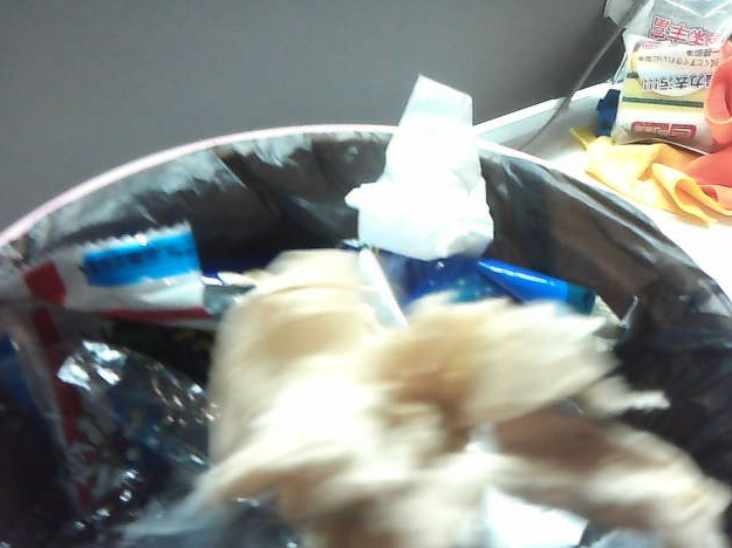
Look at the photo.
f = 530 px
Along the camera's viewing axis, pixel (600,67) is 756 millimetres out.
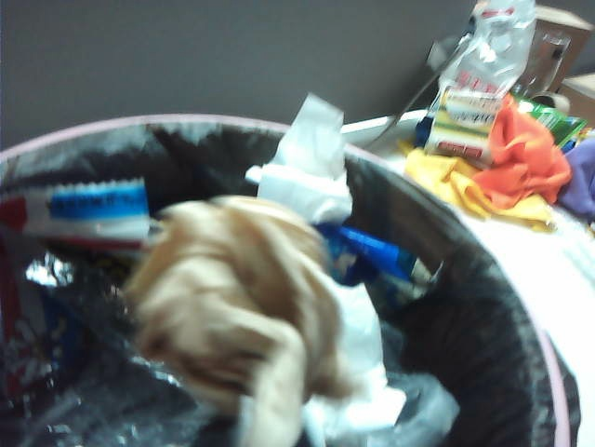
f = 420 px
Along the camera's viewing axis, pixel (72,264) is 157 millimetres out.
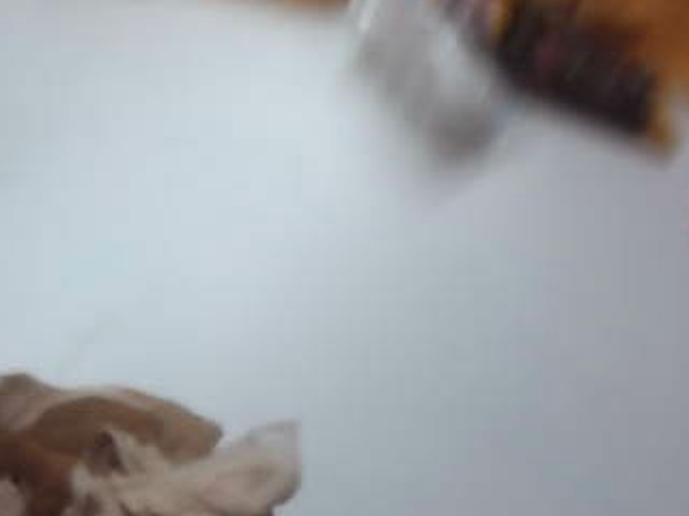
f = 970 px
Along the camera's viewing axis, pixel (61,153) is 395 millimetres out.
